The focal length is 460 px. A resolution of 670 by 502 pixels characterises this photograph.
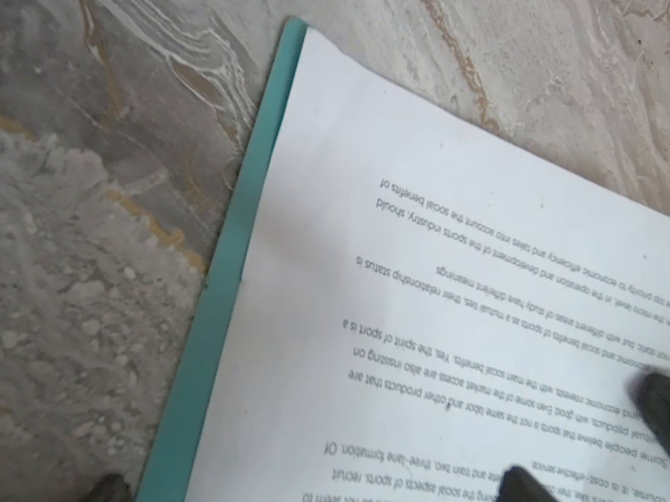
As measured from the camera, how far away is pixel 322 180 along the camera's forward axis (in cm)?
13.8

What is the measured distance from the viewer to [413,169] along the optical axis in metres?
0.162

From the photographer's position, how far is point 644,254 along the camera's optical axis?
24.0cm

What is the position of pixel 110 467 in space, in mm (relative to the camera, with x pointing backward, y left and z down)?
(-97, 48, 43)

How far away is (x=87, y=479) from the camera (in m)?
0.094

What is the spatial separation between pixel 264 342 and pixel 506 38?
0.571ft

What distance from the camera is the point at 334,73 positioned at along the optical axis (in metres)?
0.145

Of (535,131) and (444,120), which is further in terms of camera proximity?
(535,131)

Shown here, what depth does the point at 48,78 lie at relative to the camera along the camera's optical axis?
0.096 metres

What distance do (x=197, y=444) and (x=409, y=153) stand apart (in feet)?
0.359

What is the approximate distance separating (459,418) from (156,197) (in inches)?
4.79

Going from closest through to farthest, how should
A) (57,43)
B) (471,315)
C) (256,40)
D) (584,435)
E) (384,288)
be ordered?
(57,43), (256,40), (384,288), (471,315), (584,435)

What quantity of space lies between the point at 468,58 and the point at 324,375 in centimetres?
13.6

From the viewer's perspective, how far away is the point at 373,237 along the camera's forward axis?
0.148m

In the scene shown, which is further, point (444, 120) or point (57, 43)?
point (444, 120)

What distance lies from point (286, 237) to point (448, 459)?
9.1 cm

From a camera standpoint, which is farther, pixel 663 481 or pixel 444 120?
pixel 663 481

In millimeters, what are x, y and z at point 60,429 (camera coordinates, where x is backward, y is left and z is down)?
(-92, 57, 34)

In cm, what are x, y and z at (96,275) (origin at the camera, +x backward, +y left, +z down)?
(-9.8, 5.3, 0.5)

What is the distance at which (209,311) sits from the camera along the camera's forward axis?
0.371ft

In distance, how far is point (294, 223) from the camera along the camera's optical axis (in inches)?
5.14

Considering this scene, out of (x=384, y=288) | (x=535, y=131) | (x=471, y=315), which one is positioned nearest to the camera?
(x=384, y=288)
